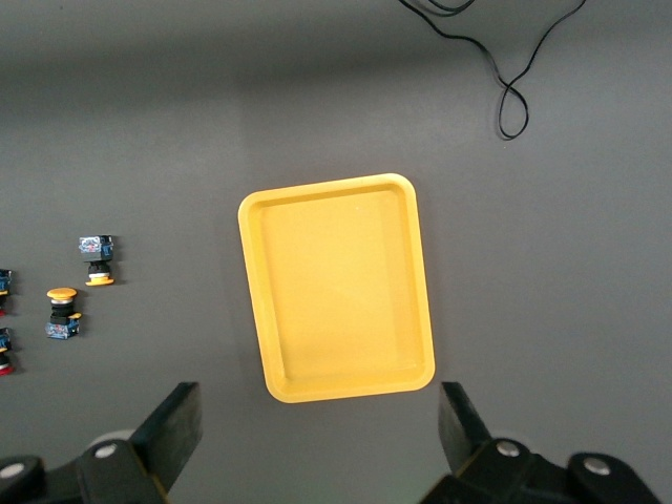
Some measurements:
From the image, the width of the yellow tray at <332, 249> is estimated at 266 mm.
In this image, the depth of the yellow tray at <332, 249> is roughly 635 mm.
